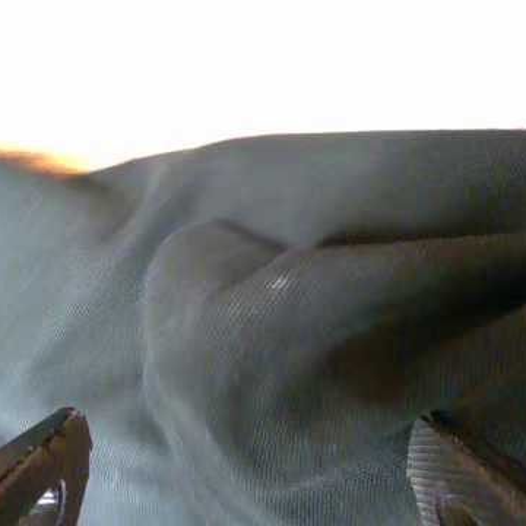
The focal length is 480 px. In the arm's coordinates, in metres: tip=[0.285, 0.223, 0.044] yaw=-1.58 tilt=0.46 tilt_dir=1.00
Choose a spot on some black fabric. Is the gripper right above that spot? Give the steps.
Black fabric: pixel (268, 292)
Spot straight below the gripper: (261, 417)
Error right in the picture ≈ -0.002 m
Error up in the picture ≈ 0.025 m
Picture right, in the arm's axes = (cos(yaw), sin(yaw)) = (cos(-1.58), sin(-1.58)) = (-0.009, -1.000)
Picture up, in the arm's axes = (-sin(yaw), cos(yaw)) = (1.000, -0.009)
Move = error right × picture right + error up × picture up = -0.002 × (-0.009, -1.000) + 0.025 × (1.000, -0.009) = (0.025, 0.002) m
Target = tip + move = (0.285, 0.223) + (0.025, 0.002) = (0.310, 0.225) m
Length of the move = √(0.025² + 0.002²) = 0.025 m
Lined up (within 0.02 m)? 0.025 ≥ 0.02, so no
